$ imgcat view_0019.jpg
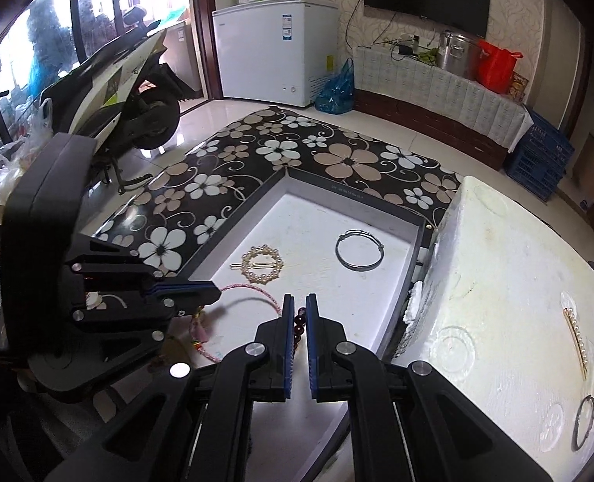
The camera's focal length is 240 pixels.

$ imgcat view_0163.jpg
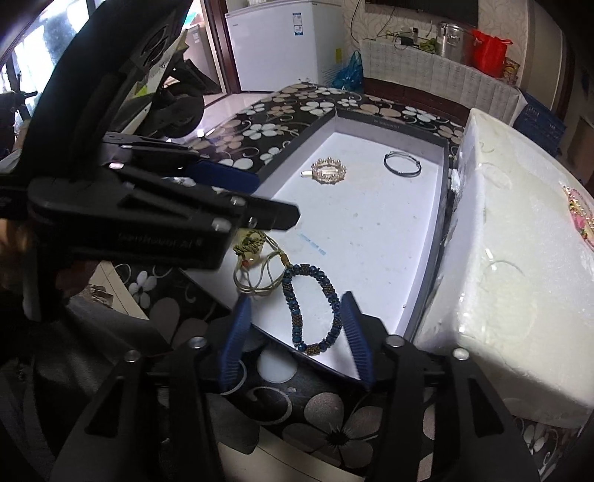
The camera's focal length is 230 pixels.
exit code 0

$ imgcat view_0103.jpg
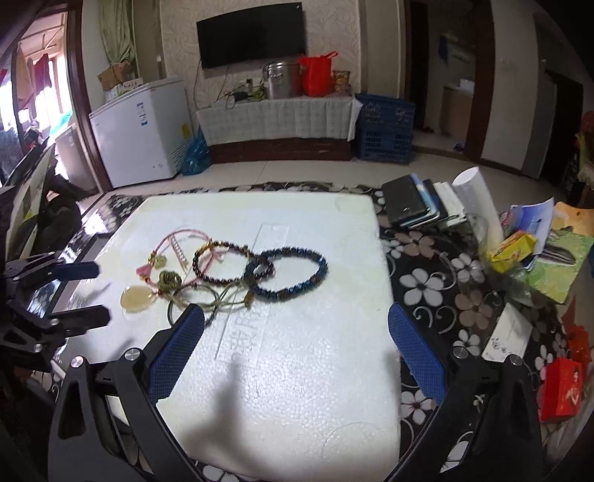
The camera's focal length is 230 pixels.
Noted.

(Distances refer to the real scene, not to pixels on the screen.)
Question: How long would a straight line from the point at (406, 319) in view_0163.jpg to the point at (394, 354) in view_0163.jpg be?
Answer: 9.7 cm

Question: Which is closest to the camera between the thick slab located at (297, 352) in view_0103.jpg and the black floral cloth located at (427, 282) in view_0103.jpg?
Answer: the thick slab

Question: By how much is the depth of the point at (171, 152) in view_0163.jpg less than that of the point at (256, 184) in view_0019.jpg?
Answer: 18.7 cm

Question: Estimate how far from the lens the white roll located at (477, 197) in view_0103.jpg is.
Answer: 24.3 cm

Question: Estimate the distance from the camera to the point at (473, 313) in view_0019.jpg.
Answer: 10.0 cm

